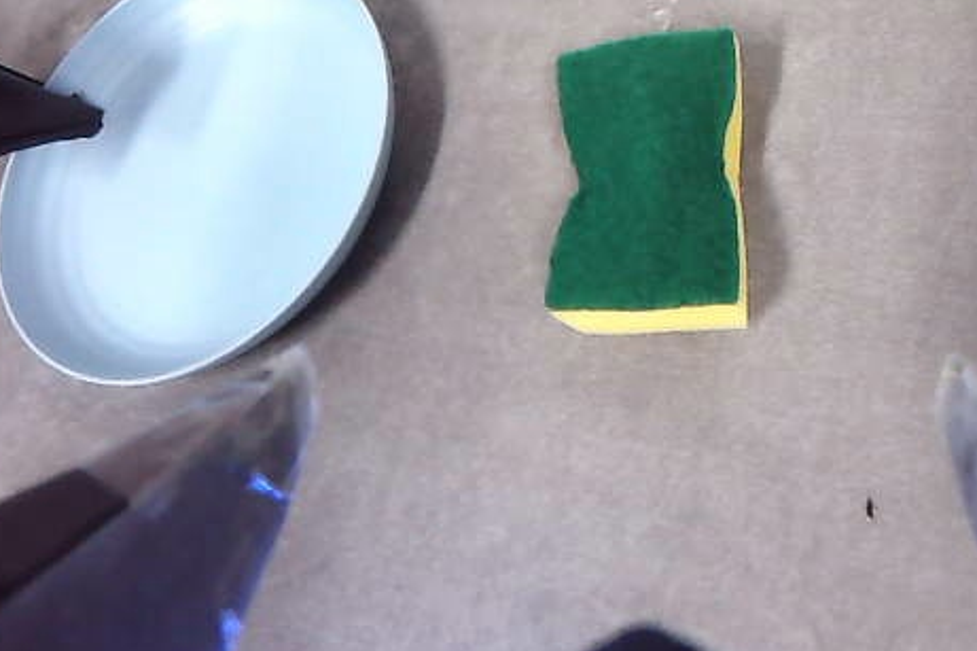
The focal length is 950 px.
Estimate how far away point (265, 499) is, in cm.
10.4
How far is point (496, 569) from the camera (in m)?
0.324
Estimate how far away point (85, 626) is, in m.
0.076
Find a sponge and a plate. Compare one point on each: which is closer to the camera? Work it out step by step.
Sponge: pixel (651, 179), depth ~ 31.8 cm
Plate: pixel (189, 170), depth ~ 42.9 cm
Comparison: 31.8 < 42.9
Closer to the camera: sponge
